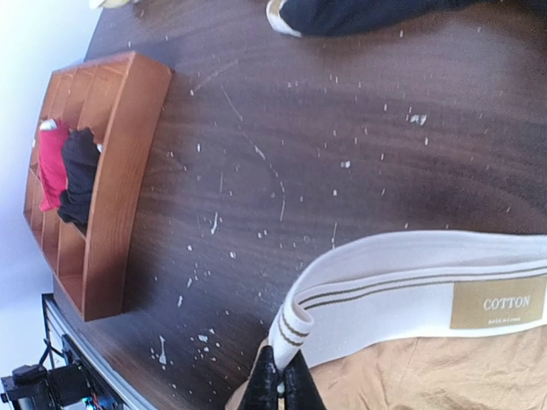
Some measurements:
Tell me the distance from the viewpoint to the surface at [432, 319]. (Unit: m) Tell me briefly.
In this image, the depth of the surface at [432, 319] is roughly 0.130 m.
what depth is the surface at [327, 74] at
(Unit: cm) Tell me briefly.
Looking through the camera, the surface at [327, 74] is about 17.4 cm away.
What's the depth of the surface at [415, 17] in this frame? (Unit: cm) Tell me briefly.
The surface at [415, 17] lies at roughly 14.5 cm from the camera.
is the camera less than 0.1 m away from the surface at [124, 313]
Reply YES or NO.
NO
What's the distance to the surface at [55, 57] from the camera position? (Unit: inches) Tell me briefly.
Relative to the camera, the surface at [55, 57] sits at a depth of 15.2 in.
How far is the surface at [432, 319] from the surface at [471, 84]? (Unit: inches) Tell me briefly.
The estimated distance from the surface at [471, 84] to the surface at [432, 319] is 5.2 in.
